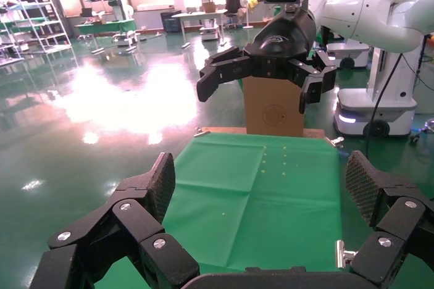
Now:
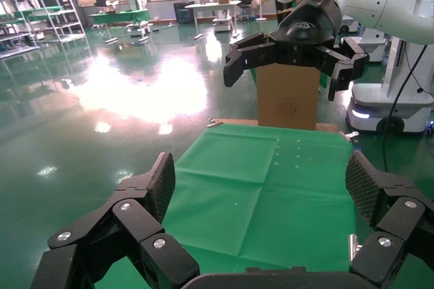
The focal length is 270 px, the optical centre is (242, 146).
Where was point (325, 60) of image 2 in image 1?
[297, 73]
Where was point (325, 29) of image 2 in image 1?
[298, 43]
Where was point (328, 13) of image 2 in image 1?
[301, 26]
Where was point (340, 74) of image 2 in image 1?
[310, 87]
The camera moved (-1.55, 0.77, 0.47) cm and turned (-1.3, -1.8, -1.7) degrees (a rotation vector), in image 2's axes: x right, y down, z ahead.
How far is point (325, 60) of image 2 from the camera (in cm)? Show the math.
In image 1: (297, 73)
Lens distortion: small
Without the rotation = (297, 73) rotated by (1.3, 1.8, 1.7) degrees = (309, 68)
Disparity in x = 309 − 325 = -16 px
Pixels from centre = 309 − 242 = 67 px
Depth = (focal length × move right − pixels from centre × move ahead) ÷ disparity = (270 × (-1.55) − 67 × 0.47) ÷ (-16) = (-418.5 − 31.49) ÷ (-16) = -449.99 ÷ (-16) = 28.1 cm
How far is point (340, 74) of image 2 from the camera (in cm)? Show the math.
In image 1: (310, 87)
Lens distortion: small
Without the rotation = (310, 87) rotated by (1.3, 1.8, 1.7) degrees = (321, 82)
Disparity in x = 321 − 340 = -19 px
Pixels from centre = 321 − 242 = 79 px
Depth = (focal length × move right − pixels from centre × move ahead) ÷ disparity = (270 × (-1.55) − 79 × 0.47) ÷ (-19) = (-418.5 − 37.13) ÷ (-19) = -455.63 ÷ (-19) = 24.0 cm
